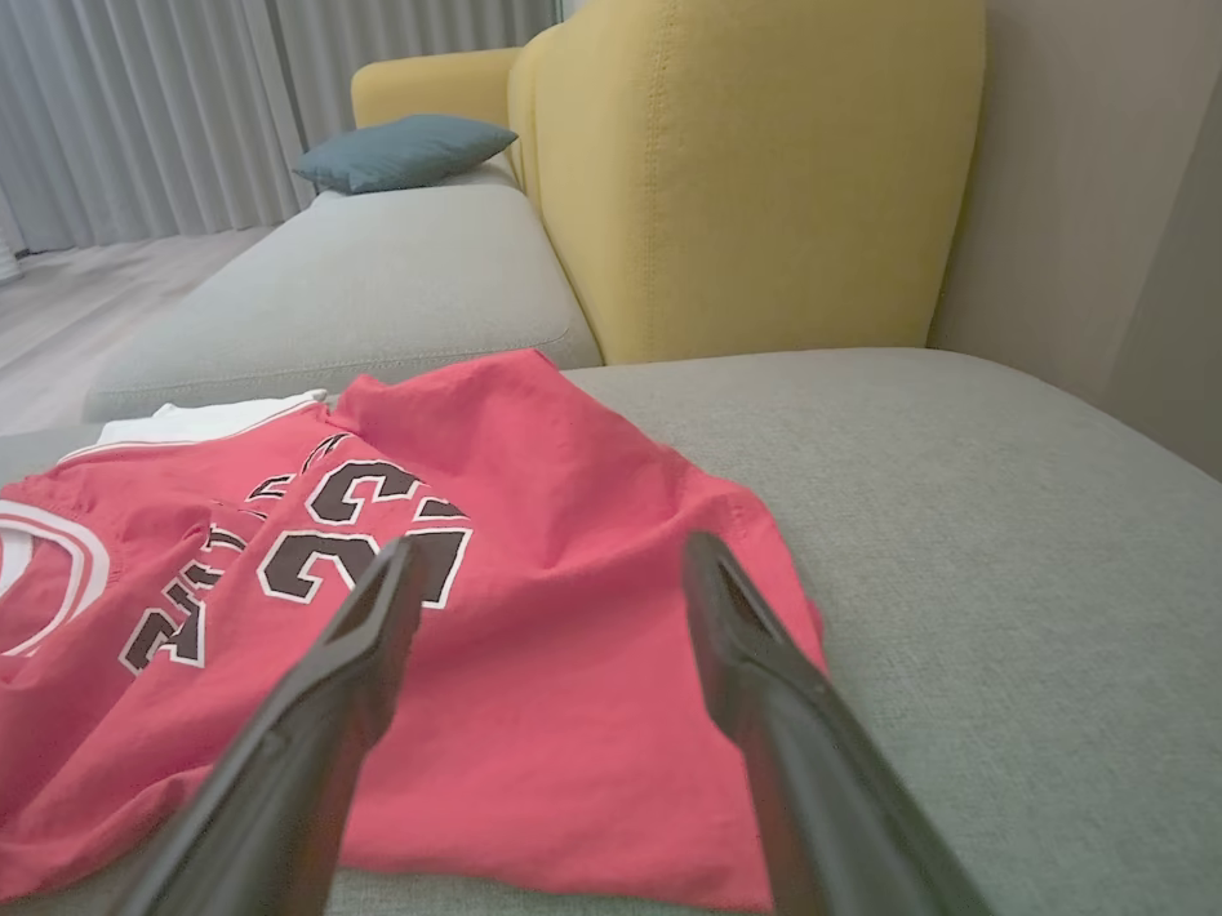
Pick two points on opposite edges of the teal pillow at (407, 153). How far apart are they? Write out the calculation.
Real span ~ 53.7 cm
Endpoints: (309, 179), (505, 128)
Span in the image = sqrt((505 - 309)**2 + (179 - 128)**2) = 203 px
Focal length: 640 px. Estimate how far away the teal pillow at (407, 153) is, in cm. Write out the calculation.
Distance = focal length * real span / span in the image = 640 * 53.7 / 203 = 169.3 cm
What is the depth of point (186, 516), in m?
0.294
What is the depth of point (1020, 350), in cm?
54.1
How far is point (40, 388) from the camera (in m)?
1.641
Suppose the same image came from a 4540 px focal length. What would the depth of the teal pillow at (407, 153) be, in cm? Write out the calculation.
Distance = focal length * real span / span in the image = 4540 * 53.7 / 203 = 1201.0 cm
